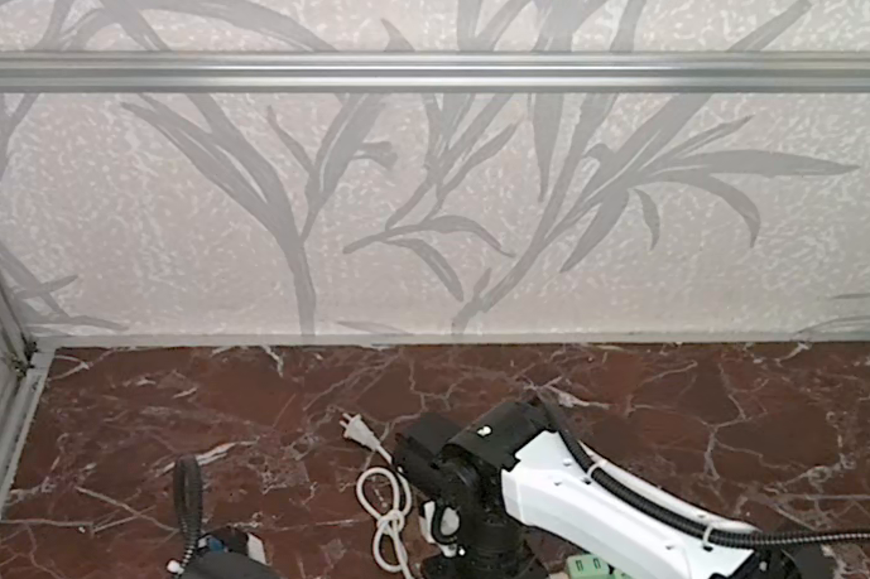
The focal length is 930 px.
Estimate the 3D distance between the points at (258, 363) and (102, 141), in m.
0.329
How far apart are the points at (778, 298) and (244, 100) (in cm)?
73.6
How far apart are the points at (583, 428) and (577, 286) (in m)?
0.201
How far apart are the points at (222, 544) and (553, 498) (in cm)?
28.3
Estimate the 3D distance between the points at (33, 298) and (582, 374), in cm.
72.7
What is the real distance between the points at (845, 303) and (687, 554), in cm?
81.6
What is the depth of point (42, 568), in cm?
102.3
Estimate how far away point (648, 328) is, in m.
1.284
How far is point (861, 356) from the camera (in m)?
1.237
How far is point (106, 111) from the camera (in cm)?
102.1
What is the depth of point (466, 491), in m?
0.694
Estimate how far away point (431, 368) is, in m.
1.218
